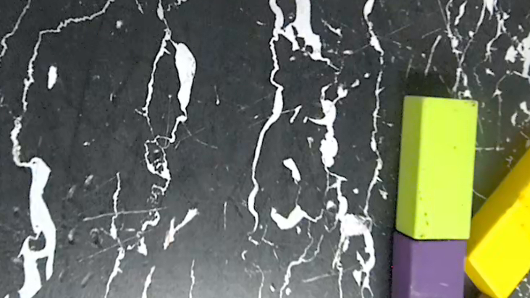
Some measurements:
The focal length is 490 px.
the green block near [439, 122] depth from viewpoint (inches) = 8.7
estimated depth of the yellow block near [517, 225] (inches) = 9.1
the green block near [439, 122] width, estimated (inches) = 1.3
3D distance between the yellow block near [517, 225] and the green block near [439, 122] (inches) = 2.5
